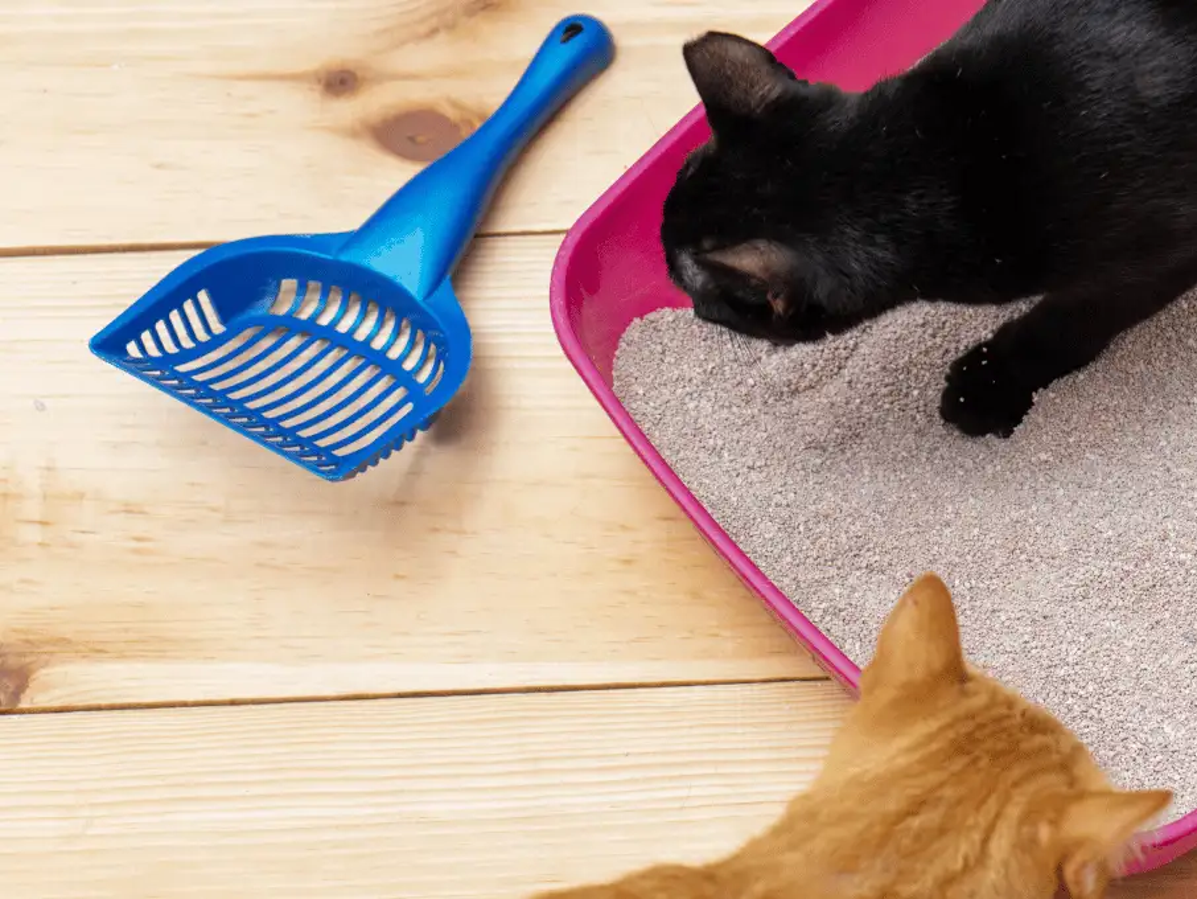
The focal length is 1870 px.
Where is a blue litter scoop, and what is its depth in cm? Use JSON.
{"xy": [346, 296], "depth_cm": 80.7}
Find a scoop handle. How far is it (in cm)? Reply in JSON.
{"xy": [476, 165], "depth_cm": 81.1}
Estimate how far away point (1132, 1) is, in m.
0.67
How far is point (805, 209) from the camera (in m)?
0.65
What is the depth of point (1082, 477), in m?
0.78
